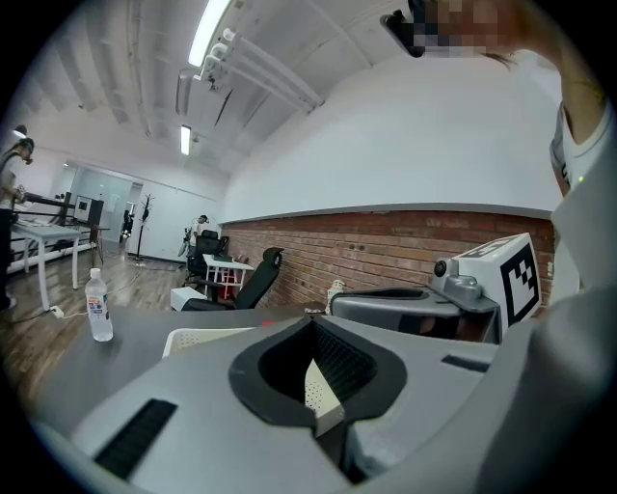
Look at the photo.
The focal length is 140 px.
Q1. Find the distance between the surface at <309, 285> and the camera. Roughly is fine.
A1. 1146 millimetres

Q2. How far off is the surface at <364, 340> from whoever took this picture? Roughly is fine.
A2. 67 millimetres

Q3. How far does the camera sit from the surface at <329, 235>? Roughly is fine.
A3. 1098 millimetres

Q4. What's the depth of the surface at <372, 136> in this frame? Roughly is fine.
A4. 792 millimetres

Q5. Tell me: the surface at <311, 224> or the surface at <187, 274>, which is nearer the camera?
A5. the surface at <311, 224>

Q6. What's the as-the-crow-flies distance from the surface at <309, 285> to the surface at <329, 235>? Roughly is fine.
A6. 420 millimetres

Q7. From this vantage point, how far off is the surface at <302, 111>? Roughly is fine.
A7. 1416 millimetres

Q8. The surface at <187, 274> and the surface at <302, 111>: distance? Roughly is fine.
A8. 3969 millimetres

